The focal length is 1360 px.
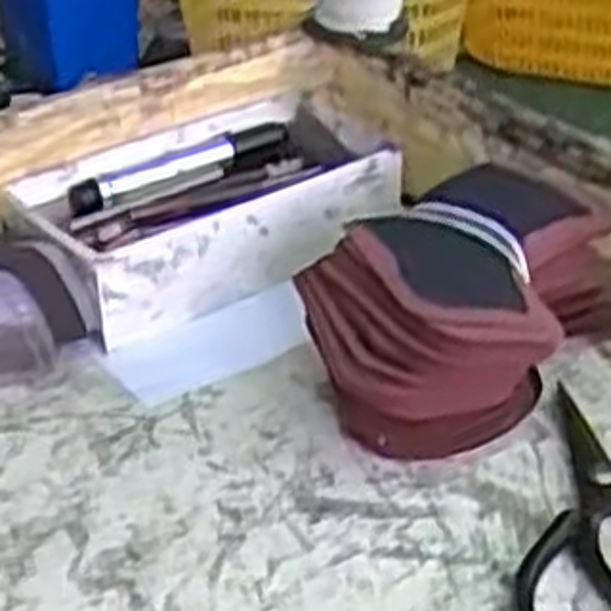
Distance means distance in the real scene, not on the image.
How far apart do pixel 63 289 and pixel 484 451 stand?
20.2 centimetres

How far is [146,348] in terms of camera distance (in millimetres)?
650

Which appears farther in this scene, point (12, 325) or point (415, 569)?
point (12, 325)

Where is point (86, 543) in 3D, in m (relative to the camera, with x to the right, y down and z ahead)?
(-0.086, 0.093, 0.531)

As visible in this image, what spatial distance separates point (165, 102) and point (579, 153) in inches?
8.41

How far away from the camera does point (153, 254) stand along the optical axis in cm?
62.5

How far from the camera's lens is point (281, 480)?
562 mm

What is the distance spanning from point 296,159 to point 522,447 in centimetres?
24.8

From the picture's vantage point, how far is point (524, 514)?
537 millimetres

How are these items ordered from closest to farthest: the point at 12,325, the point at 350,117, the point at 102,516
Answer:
1. the point at 102,516
2. the point at 12,325
3. the point at 350,117

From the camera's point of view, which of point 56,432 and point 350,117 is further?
point 350,117

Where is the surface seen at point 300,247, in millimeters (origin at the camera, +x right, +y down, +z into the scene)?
(-2, -28, 678)

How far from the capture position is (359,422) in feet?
1.81

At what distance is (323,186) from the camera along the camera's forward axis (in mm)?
673

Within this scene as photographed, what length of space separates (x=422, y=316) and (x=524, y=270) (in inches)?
2.85

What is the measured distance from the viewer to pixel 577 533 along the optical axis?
523 mm

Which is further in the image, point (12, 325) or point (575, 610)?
point (12, 325)

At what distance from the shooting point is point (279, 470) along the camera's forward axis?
0.57m

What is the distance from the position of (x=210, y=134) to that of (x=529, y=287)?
222mm

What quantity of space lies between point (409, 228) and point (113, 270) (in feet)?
0.44

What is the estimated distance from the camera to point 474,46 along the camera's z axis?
8.467ft

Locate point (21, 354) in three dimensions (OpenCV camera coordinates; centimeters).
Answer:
(-12.9, 2.2, 62.3)

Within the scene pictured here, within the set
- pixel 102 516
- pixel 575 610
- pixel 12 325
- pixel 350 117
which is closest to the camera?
pixel 575 610
